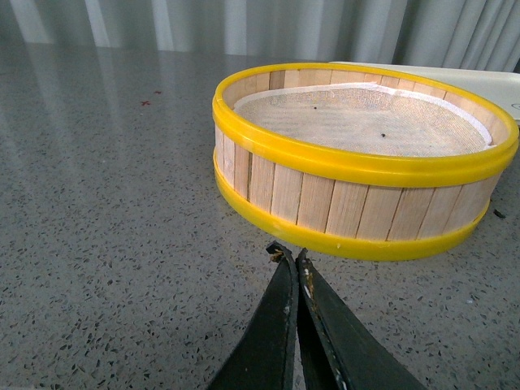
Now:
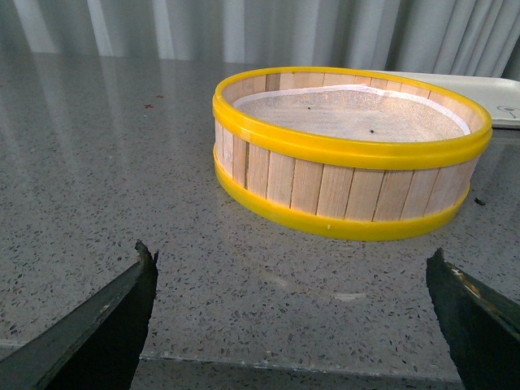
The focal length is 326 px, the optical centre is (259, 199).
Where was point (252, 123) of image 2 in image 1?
[255, 133]
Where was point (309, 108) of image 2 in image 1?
[315, 108]
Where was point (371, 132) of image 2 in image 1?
[382, 135]
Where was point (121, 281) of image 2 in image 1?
on the gripper
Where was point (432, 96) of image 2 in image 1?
[448, 97]
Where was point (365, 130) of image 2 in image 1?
[375, 133]
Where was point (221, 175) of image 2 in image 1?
[221, 183]
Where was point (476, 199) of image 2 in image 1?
[495, 211]
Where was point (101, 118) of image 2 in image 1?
[96, 116]
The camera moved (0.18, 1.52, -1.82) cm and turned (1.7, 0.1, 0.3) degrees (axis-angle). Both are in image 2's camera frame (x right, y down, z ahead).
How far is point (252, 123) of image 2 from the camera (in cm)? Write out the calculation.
In image 1: (255, 133)
Lens distortion: small
Without the rotation = (255, 133) rotated by (-1.7, -0.1, -0.3) degrees = (254, 143)
Disparity in y = 143 − 123 = 20 px
Pixels from centre = 143 − 199 = -56 px
Depth = (focal length × move down − pixels from centre × move ahead) / disparity = (326 × 1.52 − (-56) × (-1.82)) / 20 = (495.52 − 101.92) / 20 = 393.6 / 20 = 19.7 cm
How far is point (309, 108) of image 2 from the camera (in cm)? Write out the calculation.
In image 1: (315, 108)
Lens distortion: small
Without the rotation = (315, 108) rotated by (-1.7, -0.1, -0.3) degrees = (314, 118)
Disparity in y = 118 − 108 = 10 px
Pixels from centre = 118 − 199 = -81 px
Depth = (focal length × move down − pixels from centre × move ahead) / disparity = (326 × 1.52 − (-81) × (-1.82)) / 10 = (495.52 − 147.42) / 10 = 348.1 / 10 = 34.8 cm
